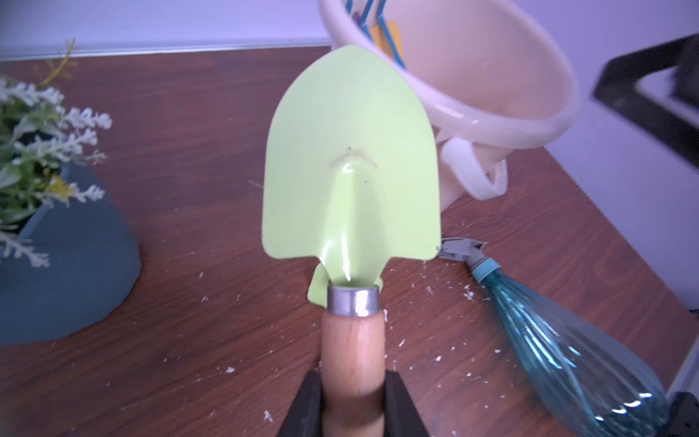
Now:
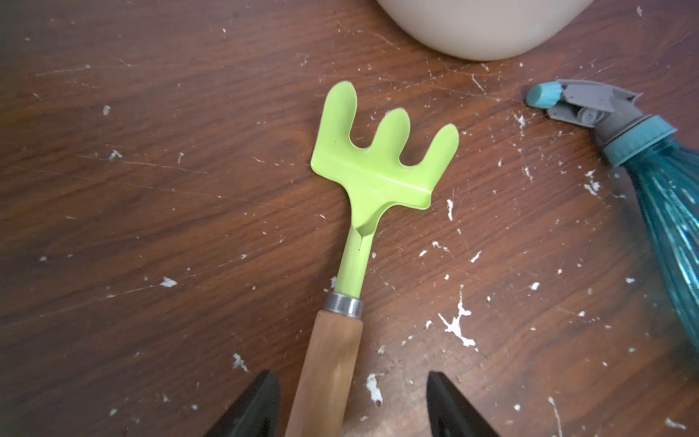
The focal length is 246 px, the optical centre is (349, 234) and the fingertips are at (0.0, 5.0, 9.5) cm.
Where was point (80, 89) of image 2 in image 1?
[188, 265]
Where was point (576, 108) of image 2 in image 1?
[452, 253]
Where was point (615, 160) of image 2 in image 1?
[477, 279]
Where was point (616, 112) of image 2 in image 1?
[471, 255]
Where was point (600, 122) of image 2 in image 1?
[466, 259]
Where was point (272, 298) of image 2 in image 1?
[286, 375]
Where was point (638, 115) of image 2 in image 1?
[482, 257]
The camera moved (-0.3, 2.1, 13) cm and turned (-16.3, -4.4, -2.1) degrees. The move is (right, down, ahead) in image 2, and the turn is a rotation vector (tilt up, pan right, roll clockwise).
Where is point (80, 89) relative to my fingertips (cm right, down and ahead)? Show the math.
In image 1: (188, 265)
Lens distortion: small
With the camera's turn undone = (188, 265) rotated by (16.3, 4.4, 2.1) degrees = (213, 189)
Parallax in x = 213 − 80 = 133 px
Pixels from centre = 213 − 349 = -136 px
Depth = (focal length × move right − pixels from centre × move ahead) ÷ parallax = (246 × (-0.3) − (-136) × 13) ÷ 133 = (-73.8 − (-1768)) ÷ 133 = 1694.2 ÷ 133 = 12.7 cm
Right of the camera ≈ -13.9 cm
Down from the camera ≈ -7.1 cm
From the fingertips = (right, down, depth) − fingertips = (-13.9, -7.1, 12.7) − (0.0, 5.0, 9.5) = (-13.9, -12.1, 3.2) cm
Between the fingers? no
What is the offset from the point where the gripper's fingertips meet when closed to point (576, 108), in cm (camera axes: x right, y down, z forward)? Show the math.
In image 1: (452, 253)
Lens distortion: small
With the camera's turn undone = (452, 253) rotated by (16.3, 4.4, 2.1) degrees = (478, 186)
Parallax in x = 478 − 576 = -98 px
Pixels from centre = 478 − 349 = 129 px
Depth = (focal length × move right − pixels from centre × move ahead) ÷ parallax = (246 × (-0.3) − 129 × 13) ÷ (-98) = (-73.8 − 1677) ÷ (-98) = -1750.8 ÷ (-98) = 17.9 cm
Right of the camera ≈ 16.6 cm
Down from the camera ≈ -8.7 cm
From the fingertips = (right, down, depth) − fingertips = (16.6, -8.7, 17.9) − (0.0, 5.0, 9.5) = (16.6, -13.7, 8.4) cm
Between the fingers? no
